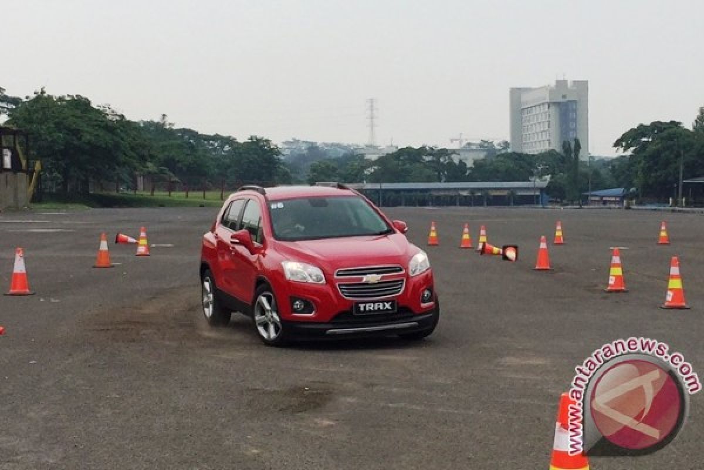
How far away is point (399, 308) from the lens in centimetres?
984

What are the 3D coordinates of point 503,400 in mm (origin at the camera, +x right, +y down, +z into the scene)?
(1149, 1260, 7410)

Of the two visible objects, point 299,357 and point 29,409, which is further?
point 299,357

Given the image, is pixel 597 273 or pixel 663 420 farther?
pixel 597 273

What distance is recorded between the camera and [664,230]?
28312mm

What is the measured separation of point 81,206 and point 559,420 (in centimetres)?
7699

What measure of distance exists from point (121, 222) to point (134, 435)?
39.4 metres

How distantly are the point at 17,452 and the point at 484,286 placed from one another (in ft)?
37.0

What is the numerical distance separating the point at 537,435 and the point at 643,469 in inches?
34.8

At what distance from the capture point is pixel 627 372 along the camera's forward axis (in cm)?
464

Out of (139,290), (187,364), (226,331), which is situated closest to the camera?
(187,364)

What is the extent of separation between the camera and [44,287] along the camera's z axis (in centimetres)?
1644

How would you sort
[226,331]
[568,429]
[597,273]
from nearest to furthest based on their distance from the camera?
[568,429], [226,331], [597,273]

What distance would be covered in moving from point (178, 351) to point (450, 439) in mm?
4316

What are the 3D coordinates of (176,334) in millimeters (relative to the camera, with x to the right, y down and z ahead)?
(-1999, 1131, 11086)

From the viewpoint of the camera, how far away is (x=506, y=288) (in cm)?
1617

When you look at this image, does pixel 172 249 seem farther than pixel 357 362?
Yes

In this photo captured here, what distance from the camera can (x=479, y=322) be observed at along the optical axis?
468 inches

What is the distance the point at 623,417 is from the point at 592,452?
0.50 meters

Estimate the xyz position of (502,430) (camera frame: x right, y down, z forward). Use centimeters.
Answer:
(100, 130, 650)

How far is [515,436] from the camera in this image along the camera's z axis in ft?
20.7

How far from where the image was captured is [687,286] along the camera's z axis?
16250mm

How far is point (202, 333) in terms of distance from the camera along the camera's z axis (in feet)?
36.5
